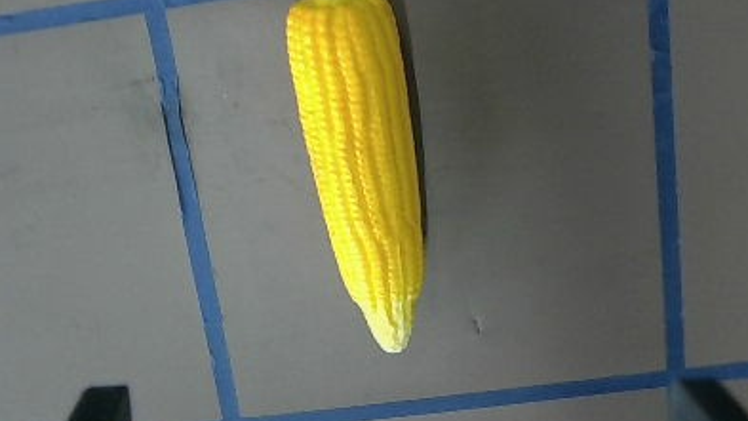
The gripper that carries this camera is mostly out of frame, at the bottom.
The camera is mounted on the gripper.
How far is the corn at pixel <343, 40> laterally from where the fingertips are? Tell me briefly.
Answer:
I'd say 0.005 metres left.
What advance is still needed to bring the fingertips level with the corn at pixel <343, 40>? Tell me briefly.
Answer:
Something like 0.228 metres.
In the camera's picture, would you move the gripper up or down to point at the corn at pixel <343, 40>? Tell me briefly.
Answer:
Move the hand up.
